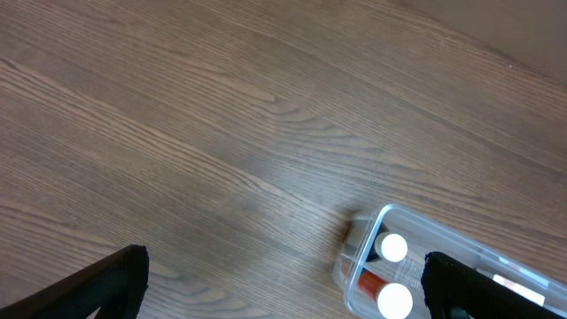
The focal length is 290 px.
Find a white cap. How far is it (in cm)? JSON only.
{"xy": [394, 300], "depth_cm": 27.6}
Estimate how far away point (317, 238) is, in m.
0.414
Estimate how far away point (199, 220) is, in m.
0.398
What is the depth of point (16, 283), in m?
0.360
